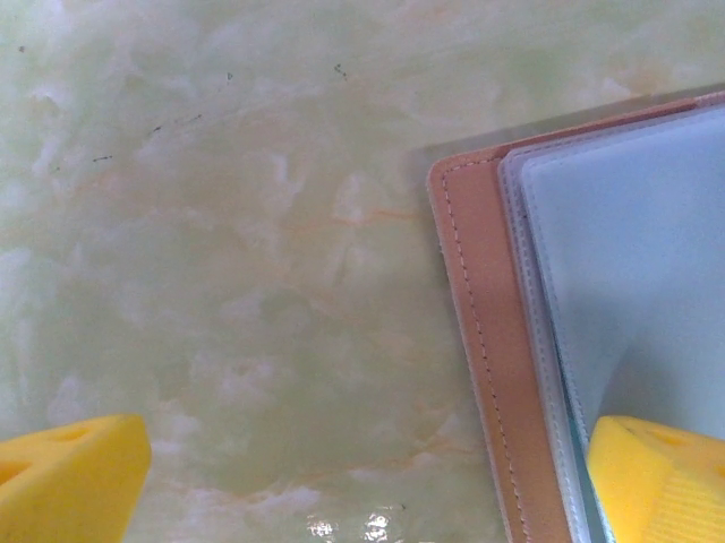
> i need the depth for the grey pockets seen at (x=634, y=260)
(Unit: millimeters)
97 millimeters
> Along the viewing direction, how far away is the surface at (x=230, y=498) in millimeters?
111 millimeters
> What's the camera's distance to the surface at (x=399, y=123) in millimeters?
109 millimeters
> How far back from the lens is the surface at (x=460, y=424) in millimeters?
105 millimeters
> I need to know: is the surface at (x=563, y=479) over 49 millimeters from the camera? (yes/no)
yes
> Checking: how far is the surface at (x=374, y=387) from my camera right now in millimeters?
107 millimeters
